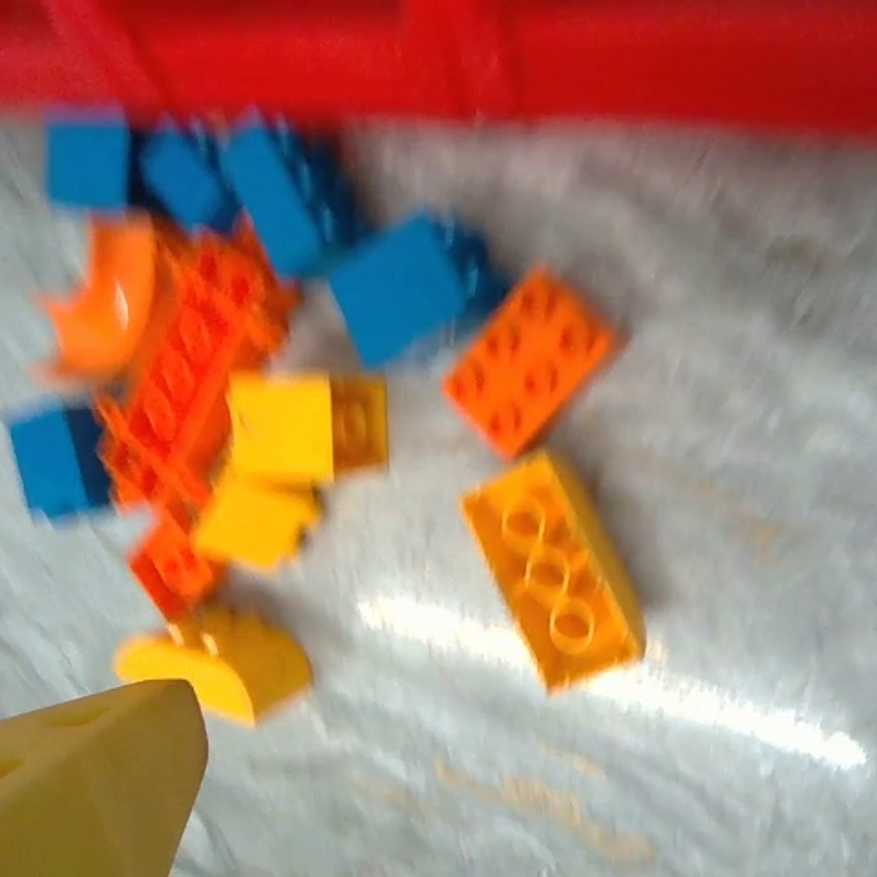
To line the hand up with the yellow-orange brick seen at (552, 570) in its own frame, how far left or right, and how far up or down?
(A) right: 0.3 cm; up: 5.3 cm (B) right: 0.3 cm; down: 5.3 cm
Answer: (B) right: 0.3 cm; down: 5.3 cm
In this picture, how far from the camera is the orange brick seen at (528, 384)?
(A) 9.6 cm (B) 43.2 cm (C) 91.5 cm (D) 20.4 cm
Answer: (D) 20.4 cm
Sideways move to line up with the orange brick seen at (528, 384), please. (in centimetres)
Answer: left: 0.4 cm
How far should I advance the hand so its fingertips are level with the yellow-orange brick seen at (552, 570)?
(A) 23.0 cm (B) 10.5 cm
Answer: (B) 10.5 cm
